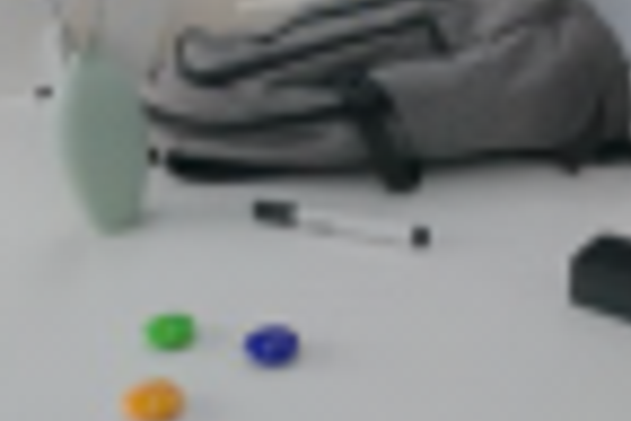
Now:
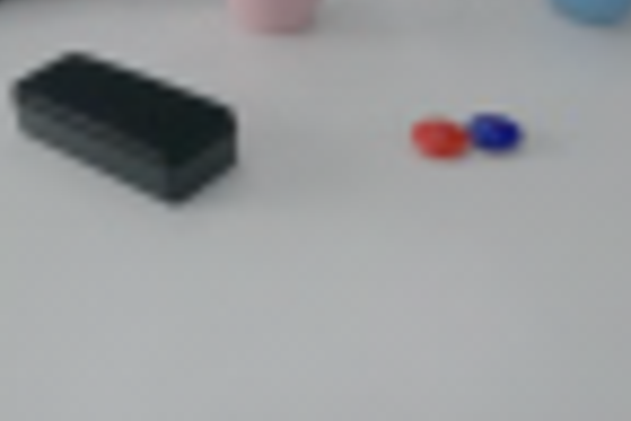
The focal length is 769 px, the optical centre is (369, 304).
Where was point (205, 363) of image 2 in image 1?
out of view
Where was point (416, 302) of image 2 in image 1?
out of view
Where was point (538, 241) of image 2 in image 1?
out of view
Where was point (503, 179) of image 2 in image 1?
out of view
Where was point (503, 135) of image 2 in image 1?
out of view
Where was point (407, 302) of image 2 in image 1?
out of view
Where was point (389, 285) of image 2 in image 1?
out of view
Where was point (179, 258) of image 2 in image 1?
out of view
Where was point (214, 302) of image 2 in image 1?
out of view
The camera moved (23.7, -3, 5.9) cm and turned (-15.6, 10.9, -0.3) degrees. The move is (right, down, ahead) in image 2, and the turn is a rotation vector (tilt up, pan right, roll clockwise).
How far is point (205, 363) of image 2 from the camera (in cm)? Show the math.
Match in image 1: out of view, so can't triangulate
Estimated depth ≈ 30.0 cm
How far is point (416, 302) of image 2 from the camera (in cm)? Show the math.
Match in image 1: out of view, so can't triangulate
Estimated depth ≈ 33.4 cm
